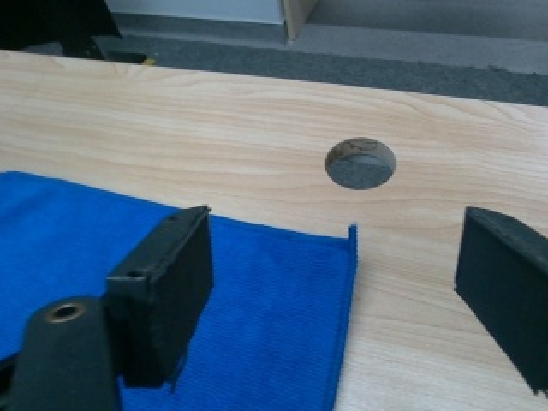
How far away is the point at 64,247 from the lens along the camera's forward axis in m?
0.26

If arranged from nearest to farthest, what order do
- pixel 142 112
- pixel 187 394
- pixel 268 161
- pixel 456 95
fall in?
1. pixel 187 394
2. pixel 268 161
3. pixel 142 112
4. pixel 456 95

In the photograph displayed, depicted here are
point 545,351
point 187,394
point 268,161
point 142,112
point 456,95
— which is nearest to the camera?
point 545,351

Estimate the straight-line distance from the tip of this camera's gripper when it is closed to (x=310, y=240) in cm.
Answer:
11.8

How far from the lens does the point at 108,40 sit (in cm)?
158.9

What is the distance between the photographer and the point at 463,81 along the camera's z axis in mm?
1147

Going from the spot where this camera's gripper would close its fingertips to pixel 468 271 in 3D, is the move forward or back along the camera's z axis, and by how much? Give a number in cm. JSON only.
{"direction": "back", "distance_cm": 2.1}

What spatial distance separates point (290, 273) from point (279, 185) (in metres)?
0.07

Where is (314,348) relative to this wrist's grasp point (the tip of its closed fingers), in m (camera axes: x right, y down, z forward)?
(0.003, 0.067, 0.078)

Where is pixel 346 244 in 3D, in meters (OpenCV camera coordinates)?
(0.044, 0.023, 0.220)

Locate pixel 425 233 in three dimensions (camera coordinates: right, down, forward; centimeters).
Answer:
(9.2, 1.7, 21.9)

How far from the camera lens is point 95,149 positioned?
31.8 centimetres

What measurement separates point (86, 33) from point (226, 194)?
4.825ft

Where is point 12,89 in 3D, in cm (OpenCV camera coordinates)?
(-26.4, -11.8, 39.7)

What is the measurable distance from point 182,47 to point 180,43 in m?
0.03

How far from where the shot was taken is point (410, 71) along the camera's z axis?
122.1 cm

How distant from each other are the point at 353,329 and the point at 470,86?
1.18m

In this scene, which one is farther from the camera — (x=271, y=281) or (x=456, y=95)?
(x=456, y=95)

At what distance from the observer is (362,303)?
201mm

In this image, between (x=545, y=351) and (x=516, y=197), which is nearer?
(x=545, y=351)

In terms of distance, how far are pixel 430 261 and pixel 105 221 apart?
21.6cm

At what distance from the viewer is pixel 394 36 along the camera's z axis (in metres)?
1.35

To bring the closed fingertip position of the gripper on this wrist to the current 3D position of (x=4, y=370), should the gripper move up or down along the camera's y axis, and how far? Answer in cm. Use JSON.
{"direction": "down", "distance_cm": 2.0}

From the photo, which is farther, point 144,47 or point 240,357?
point 144,47

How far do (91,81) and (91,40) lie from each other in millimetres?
1283

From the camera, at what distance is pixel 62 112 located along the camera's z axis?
0.36 m

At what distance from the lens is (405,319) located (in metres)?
0.19
